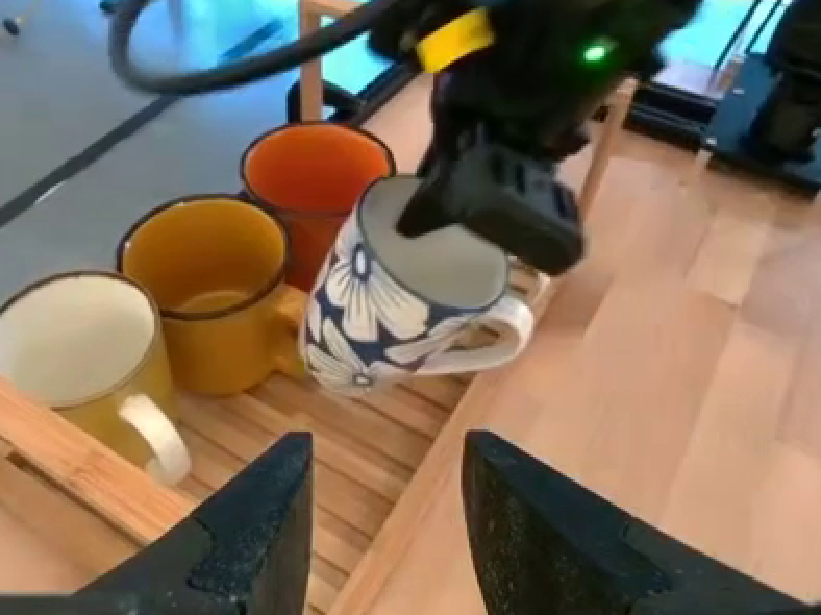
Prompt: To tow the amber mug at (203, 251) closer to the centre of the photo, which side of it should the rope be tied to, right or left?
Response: Right.

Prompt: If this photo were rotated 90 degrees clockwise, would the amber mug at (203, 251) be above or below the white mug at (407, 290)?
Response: Above.

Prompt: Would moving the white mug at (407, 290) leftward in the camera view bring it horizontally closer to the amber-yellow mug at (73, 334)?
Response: Yes.

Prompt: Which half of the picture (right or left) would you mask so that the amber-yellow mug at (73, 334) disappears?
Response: Left.

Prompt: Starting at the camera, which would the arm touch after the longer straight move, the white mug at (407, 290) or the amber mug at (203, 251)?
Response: The amber mug.

